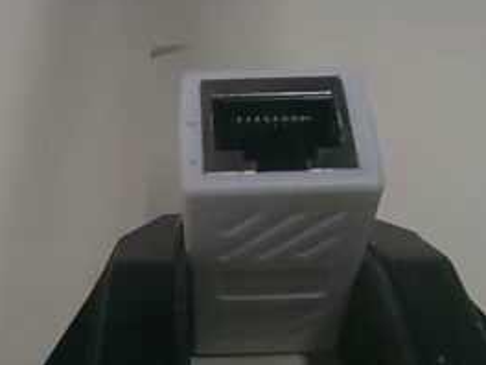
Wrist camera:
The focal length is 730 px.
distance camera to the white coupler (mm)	72
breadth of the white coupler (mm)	20
